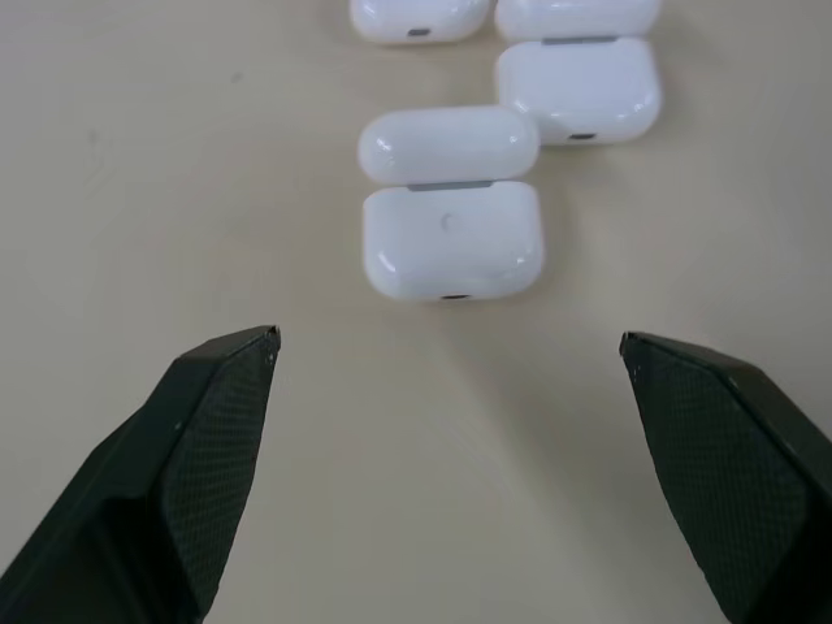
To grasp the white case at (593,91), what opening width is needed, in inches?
1.2 in.
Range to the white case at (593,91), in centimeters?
15.5 cm.
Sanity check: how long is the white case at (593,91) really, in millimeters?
50 mm.
